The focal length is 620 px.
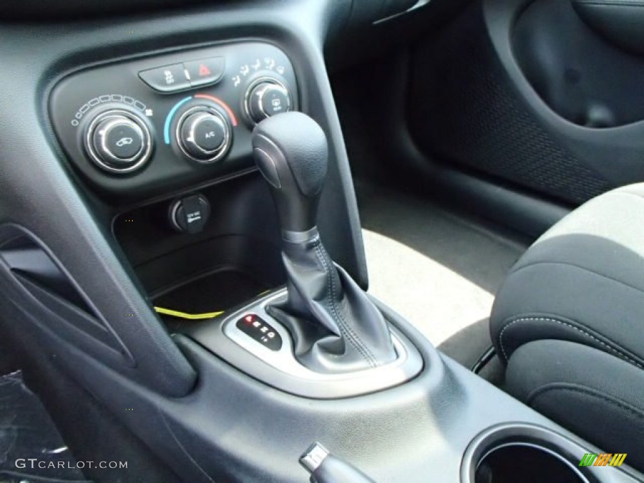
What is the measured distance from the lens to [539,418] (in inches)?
25.6

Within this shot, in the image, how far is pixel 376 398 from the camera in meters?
0.62

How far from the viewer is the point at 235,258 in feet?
2.99

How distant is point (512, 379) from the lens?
821 millimetres

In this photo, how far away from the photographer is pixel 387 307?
761 mm

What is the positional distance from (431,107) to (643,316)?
38.4 inches

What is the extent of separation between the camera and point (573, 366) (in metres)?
0.75

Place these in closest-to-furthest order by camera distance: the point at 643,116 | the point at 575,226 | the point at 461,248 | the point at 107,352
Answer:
the point at 107,352
the point at 575,226
the point at 643,116
the point at 461,248

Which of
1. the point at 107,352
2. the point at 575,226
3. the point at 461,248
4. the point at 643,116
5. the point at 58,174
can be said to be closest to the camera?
the point at 58,174

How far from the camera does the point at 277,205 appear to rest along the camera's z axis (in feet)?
2.25

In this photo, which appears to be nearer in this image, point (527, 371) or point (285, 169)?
point (285, 169)

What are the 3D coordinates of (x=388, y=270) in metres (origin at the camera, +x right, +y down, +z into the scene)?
(0.15, 0.06, 1.38)

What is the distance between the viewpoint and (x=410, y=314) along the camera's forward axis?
124cm

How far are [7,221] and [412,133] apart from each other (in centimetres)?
124

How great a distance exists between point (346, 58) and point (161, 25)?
81cm

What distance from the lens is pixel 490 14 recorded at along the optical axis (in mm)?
1369

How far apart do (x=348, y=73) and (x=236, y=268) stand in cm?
95

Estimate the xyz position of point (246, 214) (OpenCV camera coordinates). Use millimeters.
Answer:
(-107, -38, 875)

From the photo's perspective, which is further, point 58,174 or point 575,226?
point 575,226

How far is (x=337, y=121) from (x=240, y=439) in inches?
17.0

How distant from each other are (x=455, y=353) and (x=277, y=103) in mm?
640

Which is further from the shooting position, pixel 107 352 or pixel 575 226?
pixel 575 226

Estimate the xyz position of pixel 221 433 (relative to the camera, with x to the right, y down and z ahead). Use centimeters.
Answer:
(-10, 19, 63)
